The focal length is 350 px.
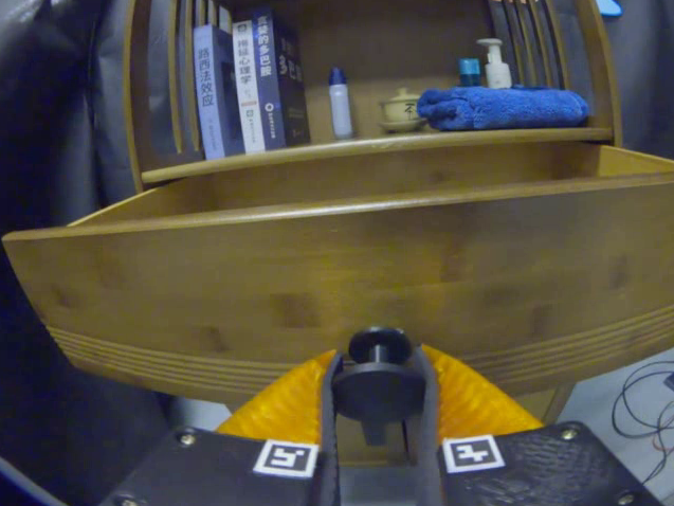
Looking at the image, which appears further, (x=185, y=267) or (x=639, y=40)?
(x=639, y=40)

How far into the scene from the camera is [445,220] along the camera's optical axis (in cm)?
12.8

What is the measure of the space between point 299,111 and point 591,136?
1.637ft

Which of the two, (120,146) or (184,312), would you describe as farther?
(120,146)

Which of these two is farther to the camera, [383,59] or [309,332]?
[383,59]

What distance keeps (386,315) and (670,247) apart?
155 millimetres

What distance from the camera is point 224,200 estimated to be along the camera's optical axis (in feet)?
1.374

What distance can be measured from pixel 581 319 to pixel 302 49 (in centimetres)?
70.8

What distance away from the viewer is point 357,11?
0.538 meters

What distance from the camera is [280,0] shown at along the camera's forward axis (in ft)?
1.658

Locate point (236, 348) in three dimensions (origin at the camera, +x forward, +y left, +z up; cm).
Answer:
(17.0, 5.3, -5.8)

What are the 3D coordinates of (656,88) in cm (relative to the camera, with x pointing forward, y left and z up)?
(50.9, -83.7, 48.1)

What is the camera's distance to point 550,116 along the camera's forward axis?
1.021 ft

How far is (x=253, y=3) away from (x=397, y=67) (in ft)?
1.117

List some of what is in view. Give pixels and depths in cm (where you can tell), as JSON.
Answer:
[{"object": "countertop", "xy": [371, 148]}, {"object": "round dark knob", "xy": [378, 375], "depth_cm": 11.9}, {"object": "small white bottle", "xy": [341, 104], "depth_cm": 54.1}, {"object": "little cup", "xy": [400, 111], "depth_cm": 52.4}, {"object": "pump bottle", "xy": [495, 65], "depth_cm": 49.1}, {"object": "folded blue towel", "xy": [504, 108], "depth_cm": 31.5}]

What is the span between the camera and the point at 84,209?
1.944 feet

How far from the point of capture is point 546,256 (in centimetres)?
12.9

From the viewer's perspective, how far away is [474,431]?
0.269ft
